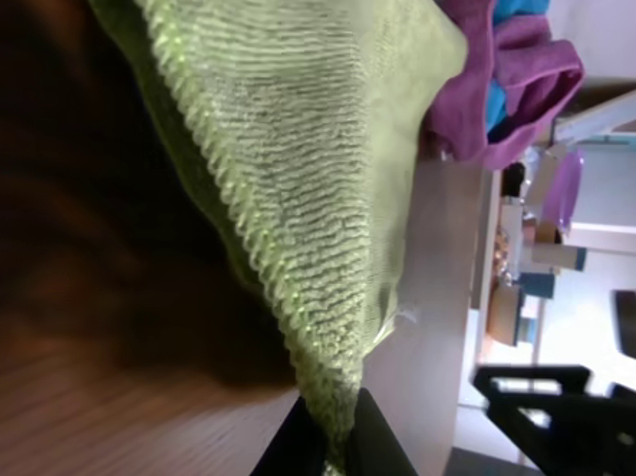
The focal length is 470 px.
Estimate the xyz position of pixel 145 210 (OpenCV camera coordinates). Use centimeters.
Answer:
(-4.5, -0.7, 12.3)

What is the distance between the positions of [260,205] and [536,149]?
1.29 metres

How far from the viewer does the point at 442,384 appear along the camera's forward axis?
67.0cm

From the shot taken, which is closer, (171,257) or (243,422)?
(171,257)

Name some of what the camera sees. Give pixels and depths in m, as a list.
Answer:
- cloth (297, 172): 0.115 m

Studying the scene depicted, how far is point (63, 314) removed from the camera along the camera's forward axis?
105mm

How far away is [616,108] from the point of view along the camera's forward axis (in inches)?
53.40

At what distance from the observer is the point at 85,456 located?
4.48 inches

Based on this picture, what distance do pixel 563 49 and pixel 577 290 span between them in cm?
338.0

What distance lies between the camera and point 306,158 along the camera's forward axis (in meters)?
0.12

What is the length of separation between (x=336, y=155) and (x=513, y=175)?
1.27 metres

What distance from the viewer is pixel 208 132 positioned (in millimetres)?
106

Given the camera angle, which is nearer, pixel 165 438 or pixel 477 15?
pixel 165 438

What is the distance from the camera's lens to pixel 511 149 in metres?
0.47

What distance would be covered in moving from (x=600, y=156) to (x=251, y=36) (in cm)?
341.8

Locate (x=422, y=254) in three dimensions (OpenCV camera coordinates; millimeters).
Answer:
(101, 16, 444)

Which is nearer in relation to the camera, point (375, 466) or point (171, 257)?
point (375, 466)

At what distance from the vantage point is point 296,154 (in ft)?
0.38
